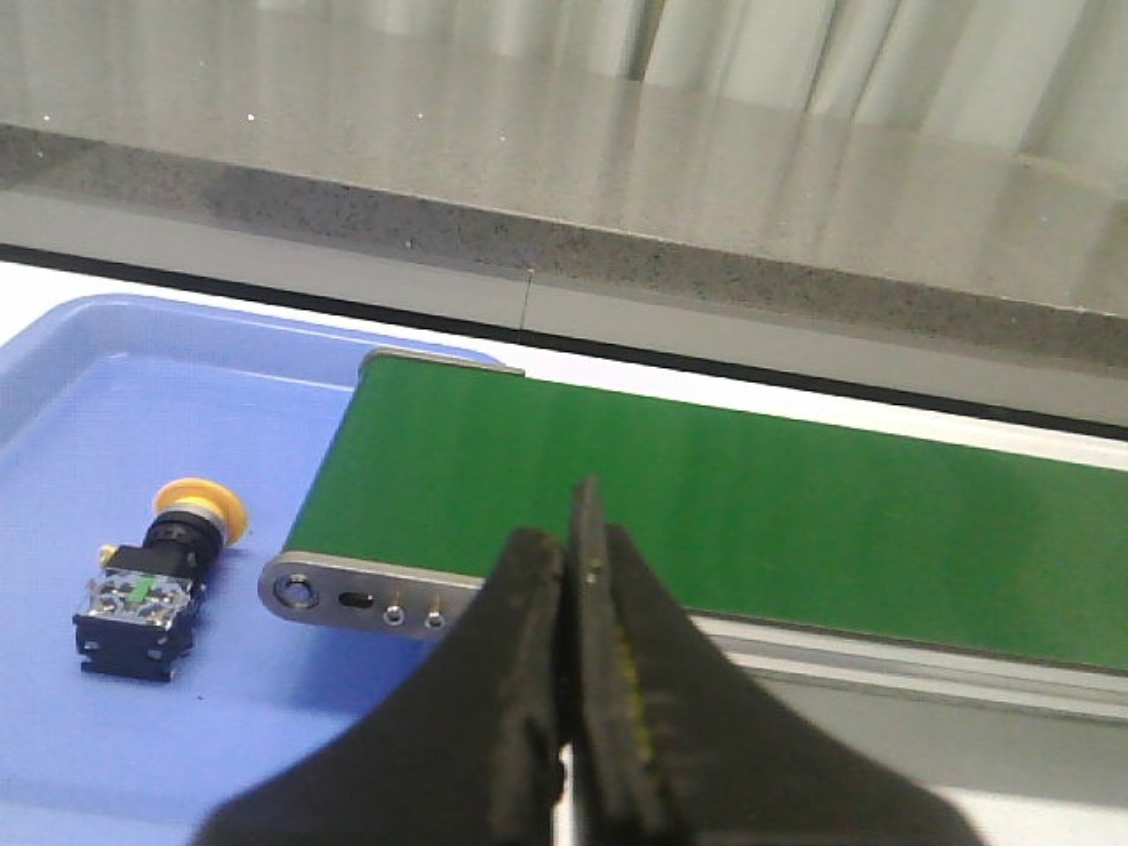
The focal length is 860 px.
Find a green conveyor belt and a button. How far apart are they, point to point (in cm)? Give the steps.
Green conveyor belt: pixel (707, 512), depth ≈ 36.0 cm
Button: pixel (155, 584), depth ≈ 32.2 cm
Difference across the image ≈ 21.2 cm
Depth difference = 36.0 − 32.2 = 3.8 cm
Distance = √(difference across the image² + depth difference²) = √(21.2² + 3.8²) = 21.5 cm
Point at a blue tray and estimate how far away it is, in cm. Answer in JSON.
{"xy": [108, 406], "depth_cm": 45.9}
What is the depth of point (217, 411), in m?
0.47
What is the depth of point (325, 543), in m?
0.30
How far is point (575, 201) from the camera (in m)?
0.61
